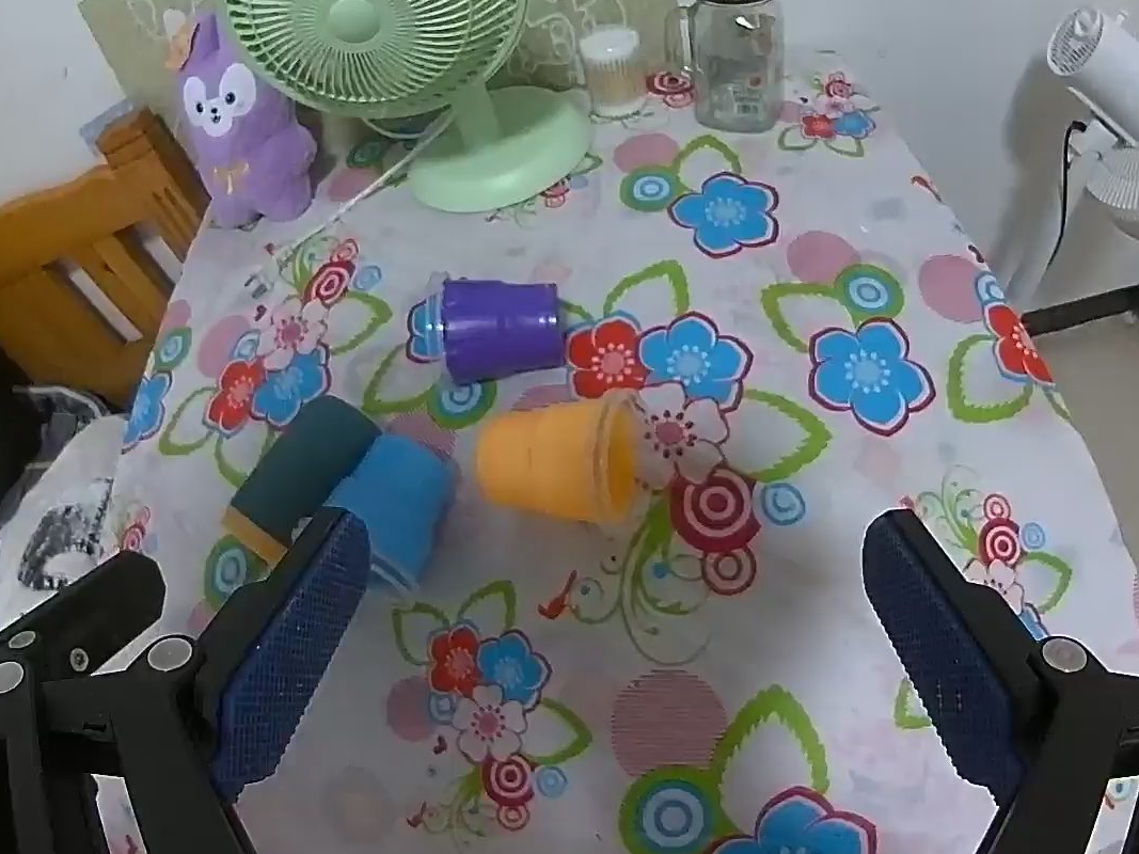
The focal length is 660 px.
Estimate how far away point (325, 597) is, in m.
0.10
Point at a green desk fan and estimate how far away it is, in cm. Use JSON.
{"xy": [385, 22], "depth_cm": 36.2}
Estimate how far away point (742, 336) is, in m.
0.42
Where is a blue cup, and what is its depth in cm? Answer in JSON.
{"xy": [397, 496], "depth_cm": 33.1}
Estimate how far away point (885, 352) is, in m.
0.40
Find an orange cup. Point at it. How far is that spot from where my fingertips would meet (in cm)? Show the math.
Where the fingertips would meet: at (620, 516), depth ≈ 12.9 cm
Orange cup: at (559, 459), depth ≈ 32.1 cm
Forward = object depth − fingertip depth = 32.1 − 12.9 = 19.2 cm
Right of the fingertips ≈ -2.9 cm
Down from the fingertips ≈ 2.5 cm
Straight-line distance = √(forward² + right² + down²) = √(19.2² + (-2.9)² + 2.5²) = 19.6 cm
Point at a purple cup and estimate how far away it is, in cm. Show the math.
Position in the image: (504, 329)
Edge pixels: (441, 333), (560, 321)
Apparent span = √((560 − 441)² + (333 − 321)²) = 120 px
Physical span ≈ 7.3 cm
Distance from the camera = focal length × physical span ÷ apparent span = 660 × 7.3 ÷ 120 = 40.1 cm
